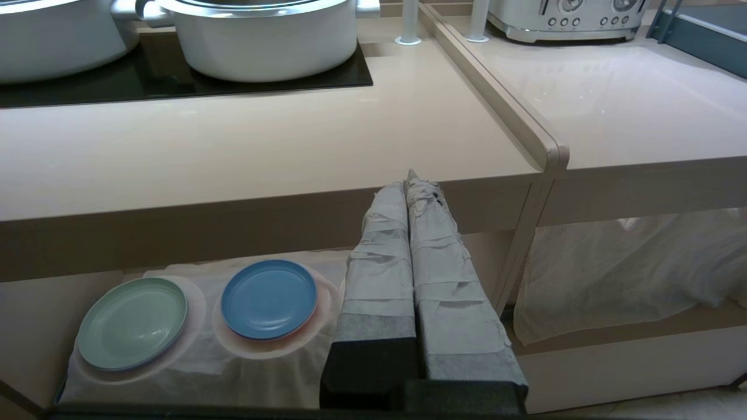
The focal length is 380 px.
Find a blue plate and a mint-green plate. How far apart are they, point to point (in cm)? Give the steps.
Blue plate: at (268, 302), depth ≈ 77.1 cm
Mint-green plate: at (133, 321), depth ≈ 74.0 cm
Difference in the image plane ≈ 26.4 cm
Depth difference = 77.1 - 74.0 = 3.1 cm
Distance = √(difference in the image plane² + depth difference²) = √(26.4² + 3.1²) = 26.6 cm
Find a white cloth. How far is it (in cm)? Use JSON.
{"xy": [621, 272], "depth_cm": 77.5}
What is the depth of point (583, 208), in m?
0.483
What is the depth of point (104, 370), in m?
0.673
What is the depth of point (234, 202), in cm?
39.5
